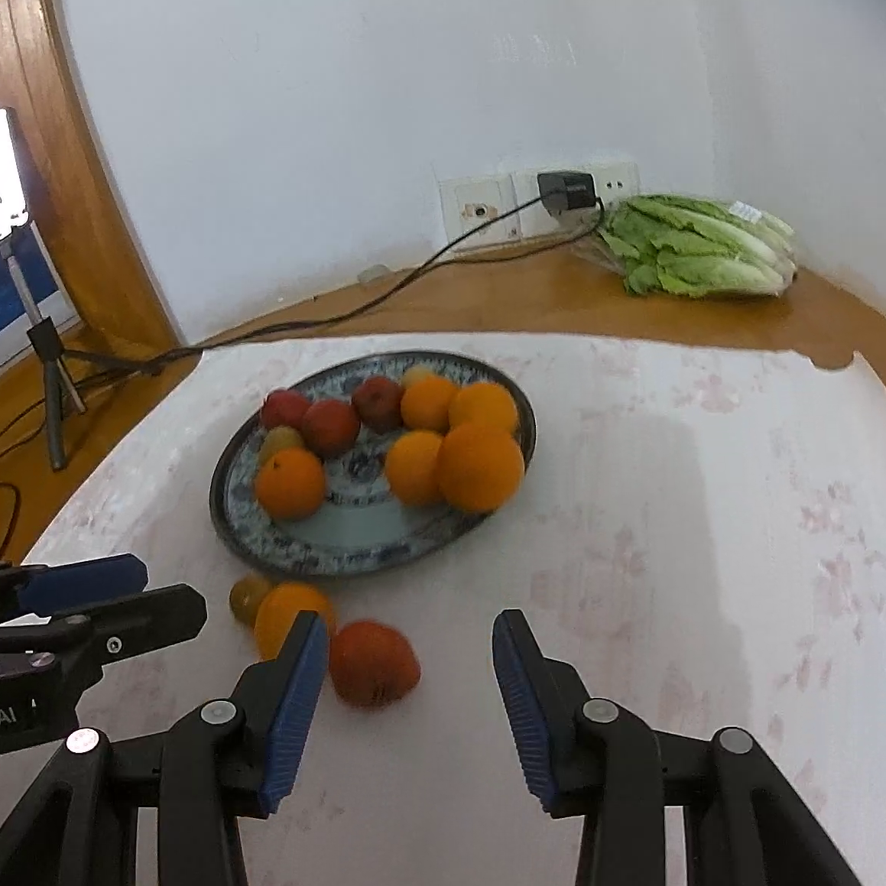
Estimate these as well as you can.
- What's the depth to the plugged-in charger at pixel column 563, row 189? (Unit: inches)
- Around 15.4 in
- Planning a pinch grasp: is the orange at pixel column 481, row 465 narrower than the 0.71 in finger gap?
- Nope
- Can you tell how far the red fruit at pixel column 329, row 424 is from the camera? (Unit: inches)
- Around 9.5 in
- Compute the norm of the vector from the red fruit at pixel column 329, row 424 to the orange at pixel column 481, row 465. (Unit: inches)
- Around 3.9 in
